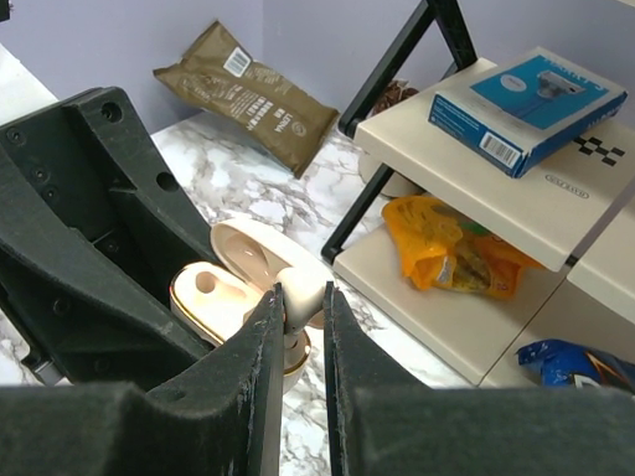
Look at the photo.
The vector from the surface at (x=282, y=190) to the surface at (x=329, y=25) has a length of 299 millimetres.
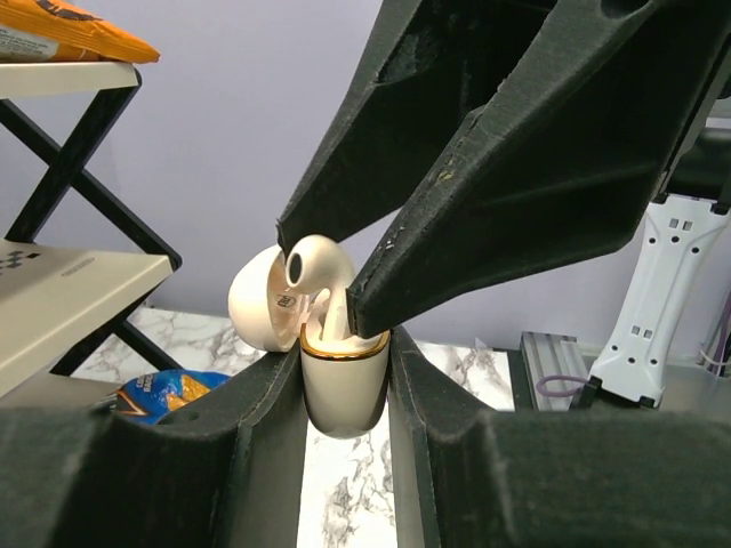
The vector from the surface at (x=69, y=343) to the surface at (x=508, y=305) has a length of 636 millimetres.
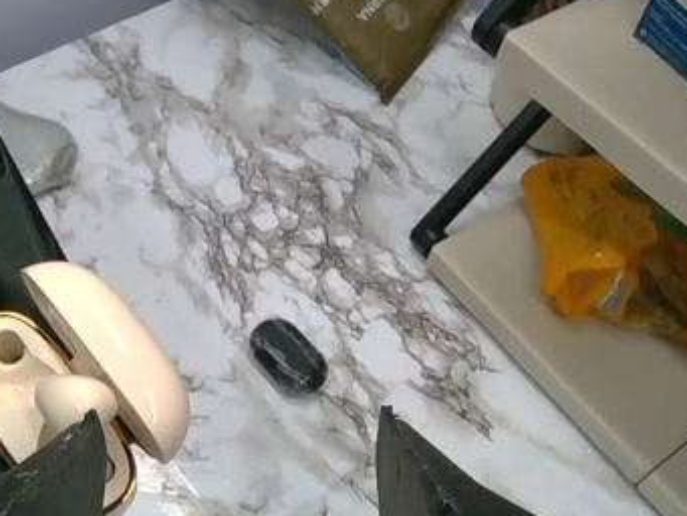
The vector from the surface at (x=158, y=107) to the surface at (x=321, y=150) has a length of 159 millimetres.
